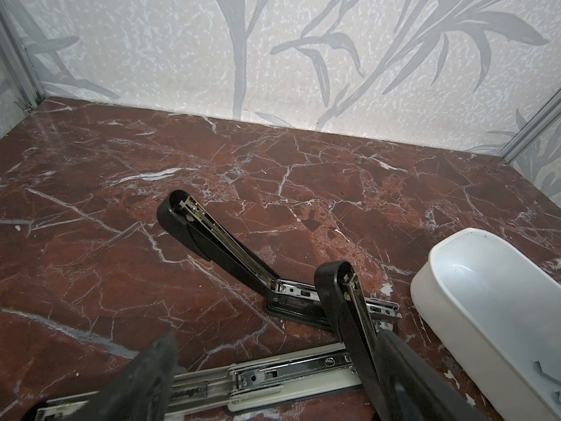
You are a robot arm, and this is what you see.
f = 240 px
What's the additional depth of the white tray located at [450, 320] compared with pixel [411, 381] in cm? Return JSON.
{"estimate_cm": 19.3}
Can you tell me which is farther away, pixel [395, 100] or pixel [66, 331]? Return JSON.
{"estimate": "pixel [395, 100]"}
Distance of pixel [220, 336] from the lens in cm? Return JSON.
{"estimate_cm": 23.9}
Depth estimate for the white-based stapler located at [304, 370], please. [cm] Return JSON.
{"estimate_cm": 21.4}
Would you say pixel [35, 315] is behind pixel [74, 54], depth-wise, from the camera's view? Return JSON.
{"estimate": false}
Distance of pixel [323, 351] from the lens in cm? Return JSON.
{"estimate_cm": 22.6}
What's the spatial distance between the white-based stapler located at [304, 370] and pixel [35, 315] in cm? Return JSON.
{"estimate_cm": 25.4}
